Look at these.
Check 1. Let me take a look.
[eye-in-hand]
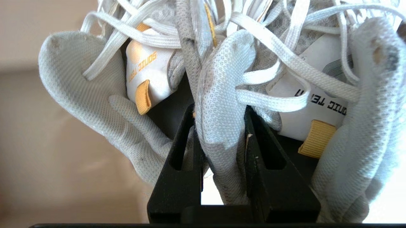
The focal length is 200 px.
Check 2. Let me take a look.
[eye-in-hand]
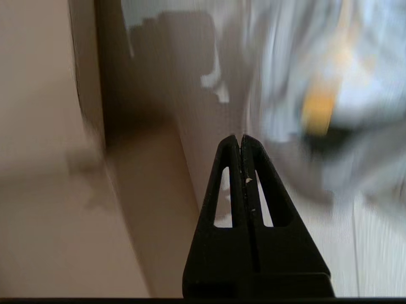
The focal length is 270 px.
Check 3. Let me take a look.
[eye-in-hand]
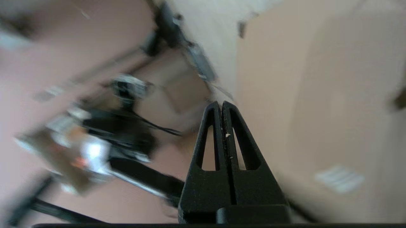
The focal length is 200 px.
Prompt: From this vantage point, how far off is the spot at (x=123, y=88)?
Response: 42.7 cm, roughly.

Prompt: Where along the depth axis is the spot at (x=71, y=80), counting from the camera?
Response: Approximately 134.5 cm.

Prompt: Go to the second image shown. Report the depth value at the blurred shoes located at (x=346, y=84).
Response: 21.4 cm or so.

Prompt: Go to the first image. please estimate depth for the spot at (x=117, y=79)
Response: Its depth is about 15.0 cm.

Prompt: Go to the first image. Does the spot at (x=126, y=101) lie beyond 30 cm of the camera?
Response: No

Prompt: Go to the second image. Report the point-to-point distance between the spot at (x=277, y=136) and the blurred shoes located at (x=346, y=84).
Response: Looks like 6.9 cm.

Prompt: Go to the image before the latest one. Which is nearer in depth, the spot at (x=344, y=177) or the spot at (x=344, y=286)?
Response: Pretty sure it's the spot at (x=344, y=177).

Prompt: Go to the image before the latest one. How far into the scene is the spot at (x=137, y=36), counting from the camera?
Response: 23.9 cm or so.

